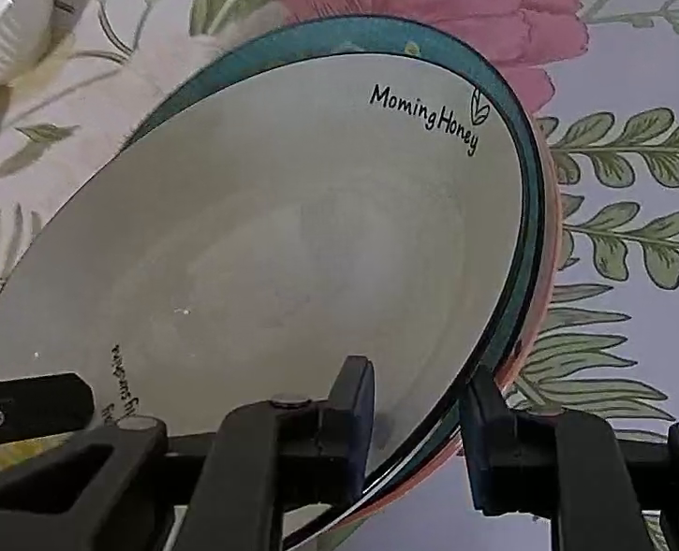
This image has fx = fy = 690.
Question: Distance from camera: which is greater, the spot at pixel (541, 464) or the spot at pixel (656, 330)? Use a full sentence.
Answer: Of the spot at pixel (541, 464) and the spot at pixel (656, 330), the one farther from the camera is the spot at pixel (656, 330).

Question: Report the depth value at the spot at pixel (531, 52). Use a full sentence.
Answer: The distance between the lens and the spot at pixel (531, 52) is 10.7in.

Question: Does the gap between the lens and the spot at pixel (651, 195) exceed 20in?
Answer: no

Question: Tell me how far into the scene the spot at pixel (313, 213) sits, measured from the camera. Tell me briefly.
Answer: The camera depth at the spot at pixel (313, 213) is 8.4in.

Question: What depth does the camera see the spot at pixel (183, 369) at? Use a full sentence.
Answer: Relative to the camera, the spot at pixel (183, 369) sits at a depth of 8.2in.

Question: I'd like the distance from the camera to the spot at pixel (318, 235). Use a full sentence.
Answer: Seen from the camera, the spot at pixel (318, 235) lies at a depth of 8.2in.

Question: If you stretched a string from the spot at pixel (541, 464) straight to the spot at pixel (656, 330), how long would it be? Use a full sentence.
Answer: The vector from the spot at pixel (541, 464) to the spot at pixel (656, 330) has a length of 5.3in.

